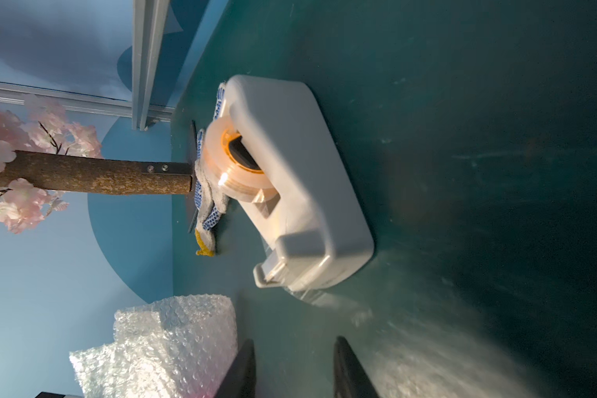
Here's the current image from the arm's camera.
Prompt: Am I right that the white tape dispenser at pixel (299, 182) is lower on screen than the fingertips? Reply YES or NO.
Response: NO.

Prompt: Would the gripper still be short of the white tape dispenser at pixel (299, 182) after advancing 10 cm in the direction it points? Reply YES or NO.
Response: NO.

